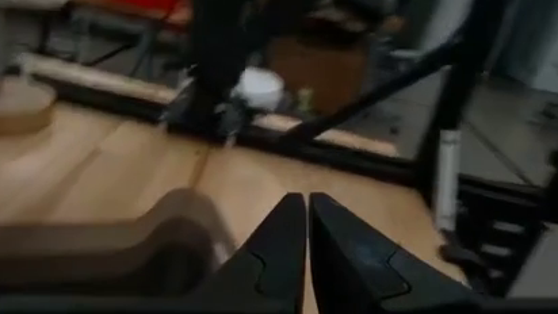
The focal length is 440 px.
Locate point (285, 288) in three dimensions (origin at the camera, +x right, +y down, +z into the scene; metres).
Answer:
(0.001, 0.018, 0.062)

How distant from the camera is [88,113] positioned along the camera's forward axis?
0.673 m

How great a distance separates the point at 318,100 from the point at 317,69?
184mm

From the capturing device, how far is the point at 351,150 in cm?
77.8

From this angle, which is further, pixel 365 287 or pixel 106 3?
pixel 106 3

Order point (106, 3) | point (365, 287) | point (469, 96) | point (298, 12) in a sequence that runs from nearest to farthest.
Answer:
1. point (365, 287)
2. point (298, 12)
3. point (469, 96)
4. point (106, 3)

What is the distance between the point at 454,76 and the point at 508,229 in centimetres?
28.2

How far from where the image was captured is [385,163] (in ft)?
2.506

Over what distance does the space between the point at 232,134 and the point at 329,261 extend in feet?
2.041

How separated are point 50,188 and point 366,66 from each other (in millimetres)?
2251

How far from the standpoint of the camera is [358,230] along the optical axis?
83 millimetres

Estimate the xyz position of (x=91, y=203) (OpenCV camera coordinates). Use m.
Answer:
(-0.201, 0.050, 0.466)

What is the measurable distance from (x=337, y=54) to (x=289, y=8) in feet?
7.474

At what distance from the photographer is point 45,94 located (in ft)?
2.038

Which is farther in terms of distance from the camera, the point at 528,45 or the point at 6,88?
the point at 528,45

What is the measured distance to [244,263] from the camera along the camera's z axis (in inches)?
2.75

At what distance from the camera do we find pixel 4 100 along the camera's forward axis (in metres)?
0.567

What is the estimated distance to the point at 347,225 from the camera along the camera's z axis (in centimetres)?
8.6

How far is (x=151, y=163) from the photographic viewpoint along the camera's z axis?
1.916 ft

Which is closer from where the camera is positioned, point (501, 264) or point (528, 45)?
point (501, 264)

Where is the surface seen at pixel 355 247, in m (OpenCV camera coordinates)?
(0.013, 0.016, 0.077)

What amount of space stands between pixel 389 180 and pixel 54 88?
57.0 cm

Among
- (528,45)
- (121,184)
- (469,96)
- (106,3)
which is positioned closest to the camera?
(121,184)
